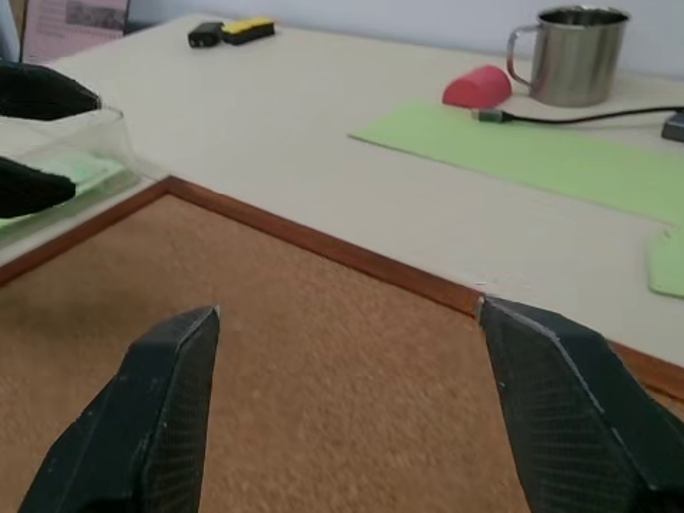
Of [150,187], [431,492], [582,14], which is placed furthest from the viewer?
[582,14]

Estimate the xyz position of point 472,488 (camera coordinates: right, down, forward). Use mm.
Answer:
(47, 83, 204)

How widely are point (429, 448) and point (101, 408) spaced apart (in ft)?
0.569

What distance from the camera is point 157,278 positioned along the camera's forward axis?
31.0 centimetres

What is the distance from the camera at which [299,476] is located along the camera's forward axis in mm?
209

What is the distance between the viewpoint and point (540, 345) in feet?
0.267

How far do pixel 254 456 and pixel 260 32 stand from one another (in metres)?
0.663

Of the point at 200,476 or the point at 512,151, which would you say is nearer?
the point at 200,476

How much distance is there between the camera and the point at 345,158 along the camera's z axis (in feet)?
1.467

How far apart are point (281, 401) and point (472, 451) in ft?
0.260

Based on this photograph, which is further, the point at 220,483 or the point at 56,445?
the point at 220,483

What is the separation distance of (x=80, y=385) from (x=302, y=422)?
0.106 meters

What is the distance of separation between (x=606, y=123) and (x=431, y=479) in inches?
15.13

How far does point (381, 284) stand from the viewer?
299 mm

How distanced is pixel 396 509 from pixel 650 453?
0.497 ft

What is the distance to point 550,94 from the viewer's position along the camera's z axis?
519 mm

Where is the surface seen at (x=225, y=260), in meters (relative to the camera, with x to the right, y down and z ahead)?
(-0.067, 0.002, 0.322)

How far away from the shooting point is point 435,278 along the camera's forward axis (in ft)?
0.977

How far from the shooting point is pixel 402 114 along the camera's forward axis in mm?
514

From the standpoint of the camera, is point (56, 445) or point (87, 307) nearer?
point (56, 445)

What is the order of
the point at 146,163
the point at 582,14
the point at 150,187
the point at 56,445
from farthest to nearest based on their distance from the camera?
the point at 582,14, the point at 146,163, the point at 150,187, the point at 56,445

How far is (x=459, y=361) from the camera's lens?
254 millimetres

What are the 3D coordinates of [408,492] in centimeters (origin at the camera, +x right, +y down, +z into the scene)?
(2.4, 8.5, 20.3)
